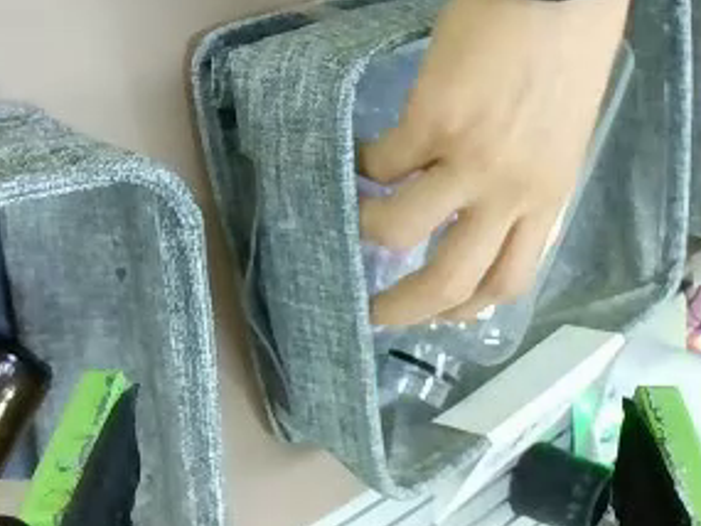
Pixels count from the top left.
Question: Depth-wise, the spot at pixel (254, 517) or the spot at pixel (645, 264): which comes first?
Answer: spot at pixel (254, 517)

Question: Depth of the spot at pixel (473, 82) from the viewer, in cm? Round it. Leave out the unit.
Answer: 31

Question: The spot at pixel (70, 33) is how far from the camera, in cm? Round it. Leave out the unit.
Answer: 36

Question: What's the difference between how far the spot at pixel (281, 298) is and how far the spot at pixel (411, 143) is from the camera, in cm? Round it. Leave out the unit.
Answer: 7

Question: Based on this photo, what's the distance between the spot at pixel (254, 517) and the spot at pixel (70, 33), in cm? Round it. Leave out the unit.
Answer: 27

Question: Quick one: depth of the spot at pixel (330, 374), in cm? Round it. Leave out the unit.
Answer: 40

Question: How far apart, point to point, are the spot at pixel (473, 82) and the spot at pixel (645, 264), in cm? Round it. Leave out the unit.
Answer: 31

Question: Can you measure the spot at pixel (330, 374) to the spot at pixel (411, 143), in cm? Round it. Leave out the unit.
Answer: 12

